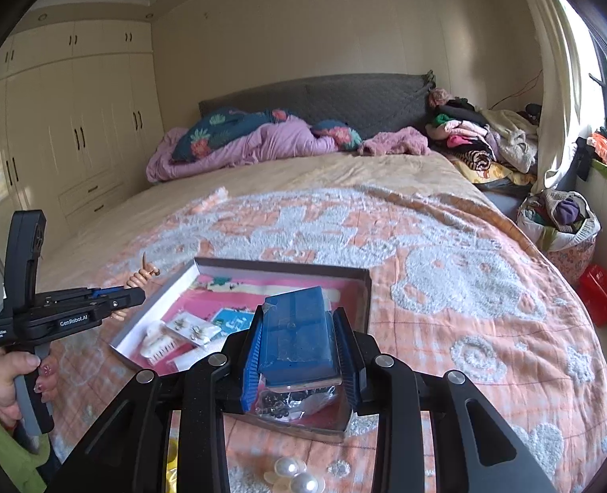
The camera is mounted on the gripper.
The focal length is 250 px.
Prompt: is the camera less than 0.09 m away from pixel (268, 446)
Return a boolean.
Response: false

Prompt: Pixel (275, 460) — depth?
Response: 0.154 m

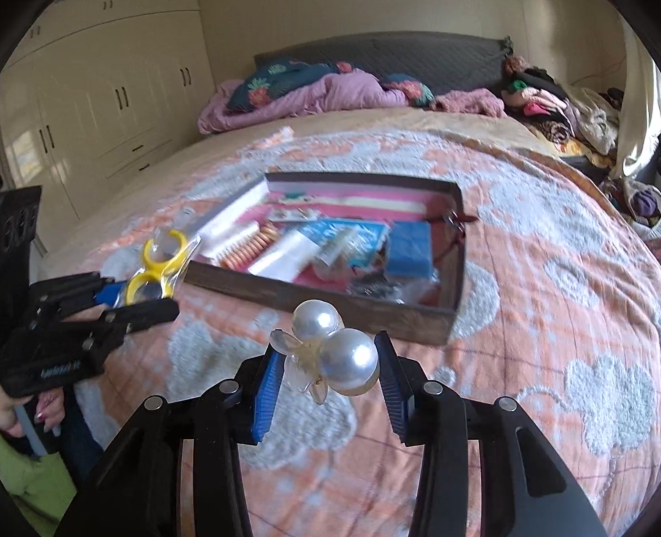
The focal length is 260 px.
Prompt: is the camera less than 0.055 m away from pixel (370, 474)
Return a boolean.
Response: false

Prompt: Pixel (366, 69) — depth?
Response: 1.536 m

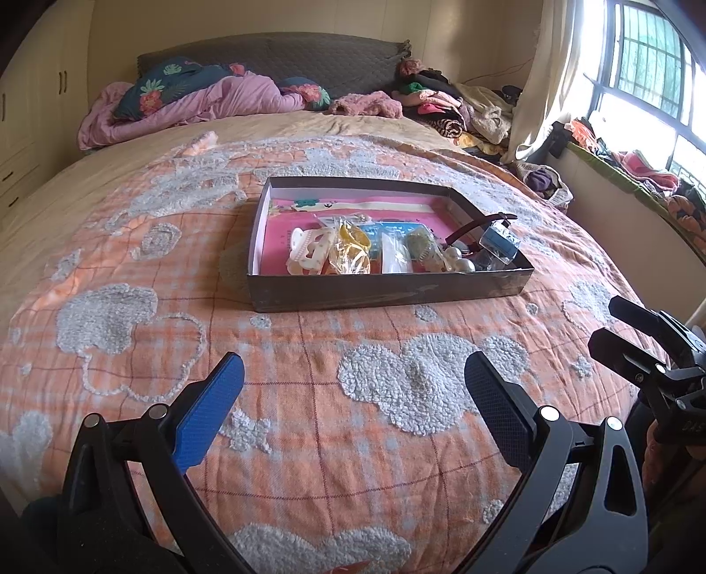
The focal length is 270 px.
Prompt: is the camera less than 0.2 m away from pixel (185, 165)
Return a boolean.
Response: false

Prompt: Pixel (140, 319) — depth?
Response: 0.189 m

